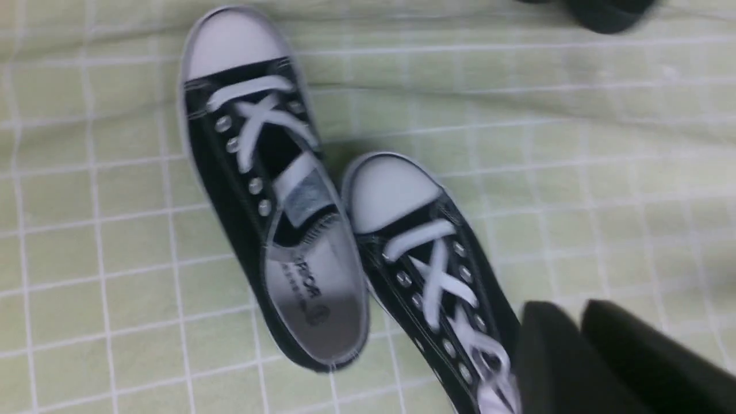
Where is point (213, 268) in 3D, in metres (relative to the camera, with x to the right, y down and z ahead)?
(-0.114, 0.040, 0.377)

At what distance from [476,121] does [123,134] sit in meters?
0.276

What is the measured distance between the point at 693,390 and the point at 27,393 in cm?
38.7

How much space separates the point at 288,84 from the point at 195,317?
0.578ft

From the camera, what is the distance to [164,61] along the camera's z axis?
0.401 metres

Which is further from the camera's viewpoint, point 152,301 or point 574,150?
point 574,150

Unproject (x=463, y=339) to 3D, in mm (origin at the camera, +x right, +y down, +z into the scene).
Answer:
(58, 79, 324)

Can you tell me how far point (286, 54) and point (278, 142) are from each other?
0.082 metres

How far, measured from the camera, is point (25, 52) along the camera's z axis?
15.09 inches

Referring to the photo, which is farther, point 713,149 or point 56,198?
point 713,149

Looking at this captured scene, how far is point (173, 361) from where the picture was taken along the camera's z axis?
361 millimetres

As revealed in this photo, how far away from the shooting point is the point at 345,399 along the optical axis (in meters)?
0.376

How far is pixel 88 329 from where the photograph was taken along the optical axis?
1.164 feet

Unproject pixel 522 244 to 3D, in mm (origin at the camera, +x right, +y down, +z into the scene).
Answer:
(124, 25, 424)

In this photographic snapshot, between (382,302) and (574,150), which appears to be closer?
(382,302)

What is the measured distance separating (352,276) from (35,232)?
22.1cm

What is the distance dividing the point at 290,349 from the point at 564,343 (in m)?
0.247

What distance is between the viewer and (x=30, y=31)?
387mm

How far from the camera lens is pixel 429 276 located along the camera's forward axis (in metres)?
0.339

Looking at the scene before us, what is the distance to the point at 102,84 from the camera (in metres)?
0.389

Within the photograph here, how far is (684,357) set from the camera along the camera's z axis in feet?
0.311
